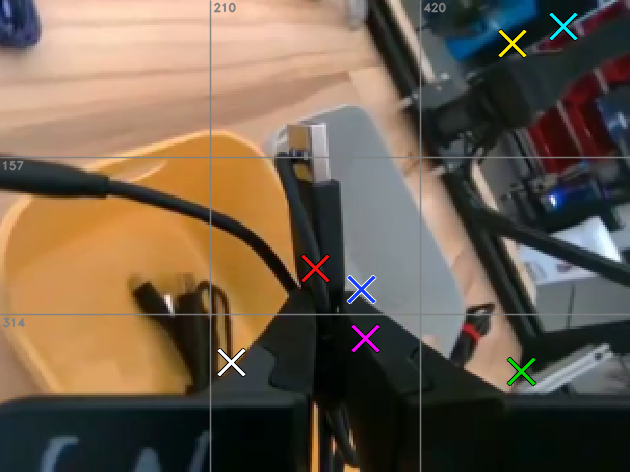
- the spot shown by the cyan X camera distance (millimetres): 3439
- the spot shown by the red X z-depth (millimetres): 98
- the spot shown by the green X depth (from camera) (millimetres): 632
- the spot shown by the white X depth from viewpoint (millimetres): 260
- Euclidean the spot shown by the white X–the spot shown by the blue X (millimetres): 164
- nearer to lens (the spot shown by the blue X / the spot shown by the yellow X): spot shown by the blue X
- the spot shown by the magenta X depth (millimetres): 79
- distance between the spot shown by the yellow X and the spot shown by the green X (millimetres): 3658
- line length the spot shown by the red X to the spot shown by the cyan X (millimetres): 4202
